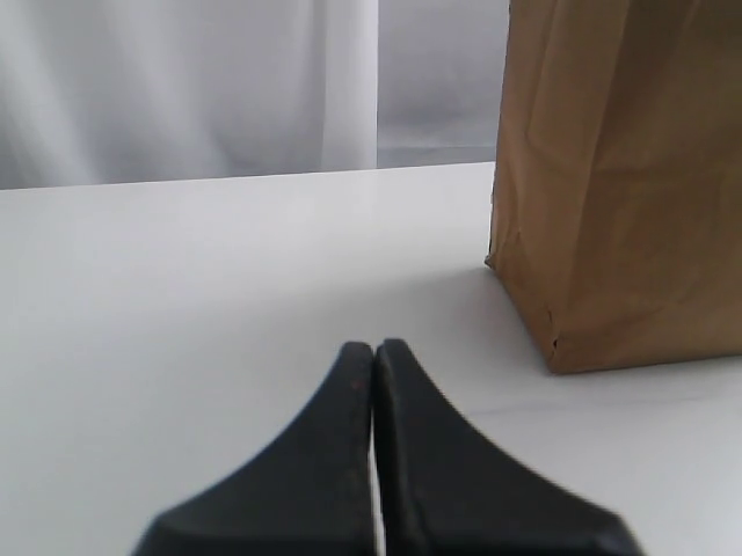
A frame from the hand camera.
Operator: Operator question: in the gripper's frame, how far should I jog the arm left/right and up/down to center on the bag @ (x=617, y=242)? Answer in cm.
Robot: It's 13.4 cm right and 3.4 cm down in the gripper's frame.
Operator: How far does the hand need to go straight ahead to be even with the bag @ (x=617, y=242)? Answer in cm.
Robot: Approximately 19.6 cm.
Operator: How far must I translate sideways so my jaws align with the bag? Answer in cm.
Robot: For the bag: 13.4 cm right.
